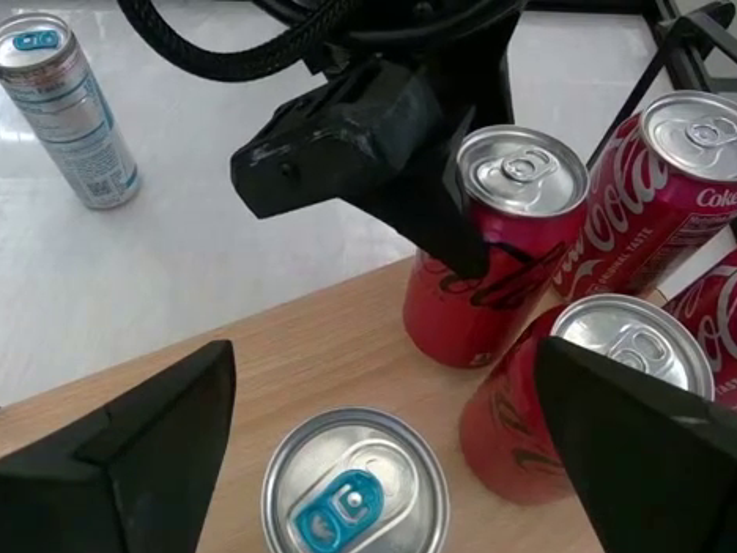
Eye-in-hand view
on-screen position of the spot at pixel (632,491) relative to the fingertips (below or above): below
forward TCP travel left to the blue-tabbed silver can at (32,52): 233 millimetres
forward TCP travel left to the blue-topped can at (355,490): 17 millimetres
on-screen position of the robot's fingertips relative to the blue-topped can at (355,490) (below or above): above
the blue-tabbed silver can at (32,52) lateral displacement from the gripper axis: left: 189 millimetres
